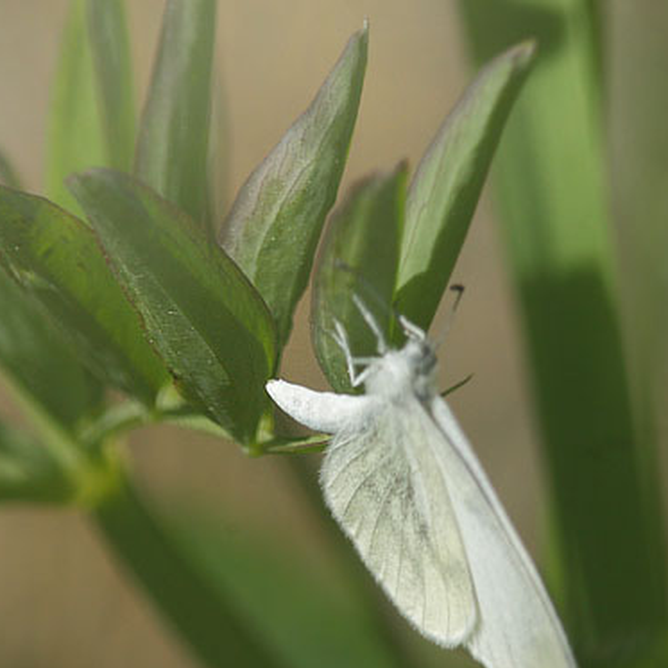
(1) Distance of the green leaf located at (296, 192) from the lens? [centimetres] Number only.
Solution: 10.1
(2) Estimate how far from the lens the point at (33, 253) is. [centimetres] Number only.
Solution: 10.3
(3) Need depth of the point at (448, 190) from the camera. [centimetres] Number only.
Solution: 10.4
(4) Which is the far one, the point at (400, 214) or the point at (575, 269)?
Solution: point at (575, 269)
